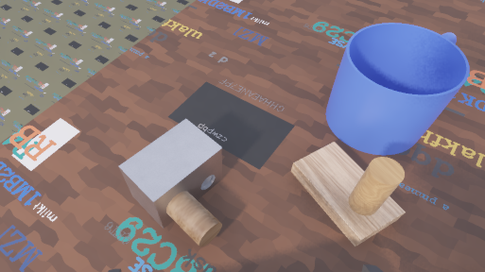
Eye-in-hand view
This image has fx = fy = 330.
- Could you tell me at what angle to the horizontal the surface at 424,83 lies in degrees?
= 89
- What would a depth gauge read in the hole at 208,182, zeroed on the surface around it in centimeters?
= 0.3
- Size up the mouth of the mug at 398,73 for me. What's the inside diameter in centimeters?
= 8.1
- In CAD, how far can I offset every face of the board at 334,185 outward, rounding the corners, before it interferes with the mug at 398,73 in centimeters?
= 1.5
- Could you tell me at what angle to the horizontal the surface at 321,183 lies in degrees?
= 0
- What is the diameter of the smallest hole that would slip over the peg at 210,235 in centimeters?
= 2.2
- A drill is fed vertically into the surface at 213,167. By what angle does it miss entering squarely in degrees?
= 90
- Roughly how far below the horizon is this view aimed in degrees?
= 50
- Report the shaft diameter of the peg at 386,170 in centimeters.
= 2.1
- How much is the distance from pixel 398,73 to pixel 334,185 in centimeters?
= 13.5
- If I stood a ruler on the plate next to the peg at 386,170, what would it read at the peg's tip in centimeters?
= 4.3
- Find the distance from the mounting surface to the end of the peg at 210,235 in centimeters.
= 3.5
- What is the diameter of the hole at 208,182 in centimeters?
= 1.5
